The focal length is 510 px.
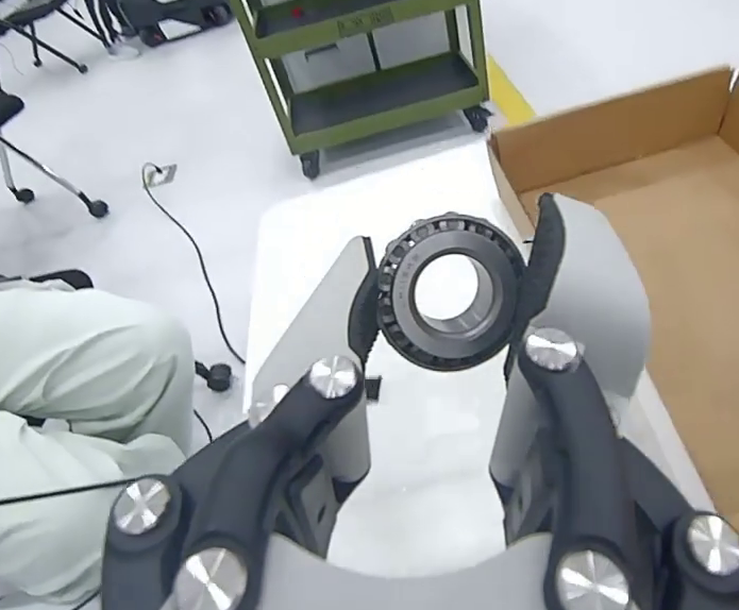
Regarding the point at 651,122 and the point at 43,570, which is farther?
the point at 43,570

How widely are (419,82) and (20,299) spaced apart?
49.61 inches

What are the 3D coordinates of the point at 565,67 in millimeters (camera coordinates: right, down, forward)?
(663, -814, 1601)

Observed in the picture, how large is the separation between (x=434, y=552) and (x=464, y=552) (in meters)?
0.02

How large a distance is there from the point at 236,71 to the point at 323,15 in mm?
1216

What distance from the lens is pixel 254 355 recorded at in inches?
16.34

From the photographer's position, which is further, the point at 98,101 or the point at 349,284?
the point at 98,101

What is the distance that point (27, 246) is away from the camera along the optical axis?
1.80 m

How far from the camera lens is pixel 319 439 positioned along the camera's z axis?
8.7 cm

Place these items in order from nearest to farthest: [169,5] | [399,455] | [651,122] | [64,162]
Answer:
1. [399,455]
2. [651,122]
3. [64,162]
4. [169,5]

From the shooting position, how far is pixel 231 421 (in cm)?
108.5

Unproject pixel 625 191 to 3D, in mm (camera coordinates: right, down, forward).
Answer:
(208, -91, 388)

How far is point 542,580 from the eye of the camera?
0.202 feet

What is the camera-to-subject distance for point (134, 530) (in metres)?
0.08

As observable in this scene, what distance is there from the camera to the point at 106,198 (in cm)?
187.1

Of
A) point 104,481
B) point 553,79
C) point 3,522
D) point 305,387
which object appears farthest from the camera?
point 553,79

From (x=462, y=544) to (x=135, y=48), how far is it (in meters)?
3.50

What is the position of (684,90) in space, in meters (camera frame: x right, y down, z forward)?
(0.254, -0.172, 0.366)

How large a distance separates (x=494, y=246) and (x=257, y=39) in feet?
4.71

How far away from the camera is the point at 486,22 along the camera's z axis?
1994 mm

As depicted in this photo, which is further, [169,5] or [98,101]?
[169,5]

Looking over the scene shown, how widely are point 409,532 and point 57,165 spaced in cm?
240.9

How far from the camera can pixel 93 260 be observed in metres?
1.63
